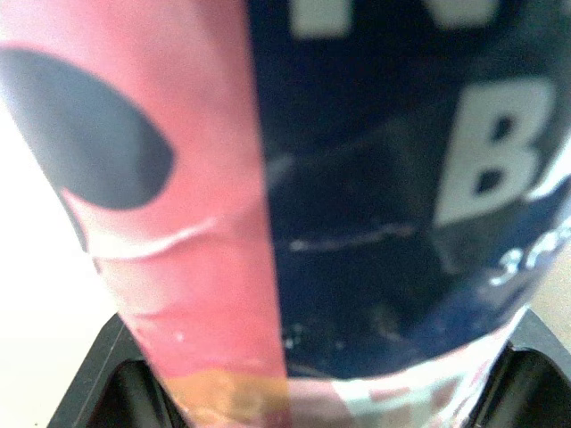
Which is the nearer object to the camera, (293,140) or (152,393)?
(293,140)

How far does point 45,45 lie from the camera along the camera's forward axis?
42 millimetres

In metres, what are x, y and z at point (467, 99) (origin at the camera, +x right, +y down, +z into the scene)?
(0.023, -0.015, 0.045)

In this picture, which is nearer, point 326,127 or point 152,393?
point 326,127

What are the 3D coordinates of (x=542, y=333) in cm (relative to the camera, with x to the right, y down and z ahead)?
(4.6, 2.2, 6.3)

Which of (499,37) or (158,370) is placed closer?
(499,37)

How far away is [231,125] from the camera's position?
0.043 metres

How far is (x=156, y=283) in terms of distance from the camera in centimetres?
5.4

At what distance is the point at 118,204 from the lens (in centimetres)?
5.0

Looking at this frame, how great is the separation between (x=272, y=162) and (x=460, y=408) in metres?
0.057

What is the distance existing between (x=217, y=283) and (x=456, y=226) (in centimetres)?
3.6

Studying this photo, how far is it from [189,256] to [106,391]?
3.0cm

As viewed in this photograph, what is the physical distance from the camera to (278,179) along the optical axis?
0.045 metres

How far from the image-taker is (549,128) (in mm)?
51

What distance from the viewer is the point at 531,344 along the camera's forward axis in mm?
60

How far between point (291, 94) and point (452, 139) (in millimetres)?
22

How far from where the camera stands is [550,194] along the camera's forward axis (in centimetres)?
6.0

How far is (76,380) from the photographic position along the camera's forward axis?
59 mm

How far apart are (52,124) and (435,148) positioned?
0.052 meters

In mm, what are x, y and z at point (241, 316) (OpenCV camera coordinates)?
(-7, 15, 53)
